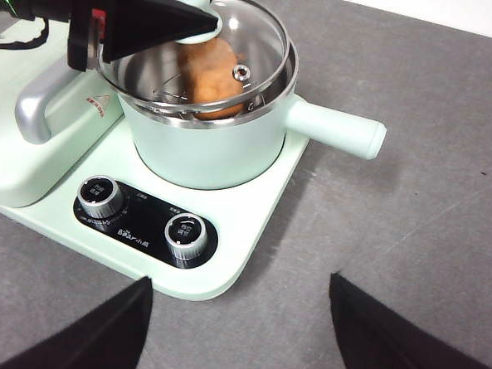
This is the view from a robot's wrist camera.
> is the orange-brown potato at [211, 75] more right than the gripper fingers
No
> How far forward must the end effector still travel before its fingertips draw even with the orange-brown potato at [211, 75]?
22.3cm
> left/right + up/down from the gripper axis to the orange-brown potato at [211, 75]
Left 2.5cm, then up 5.5cm
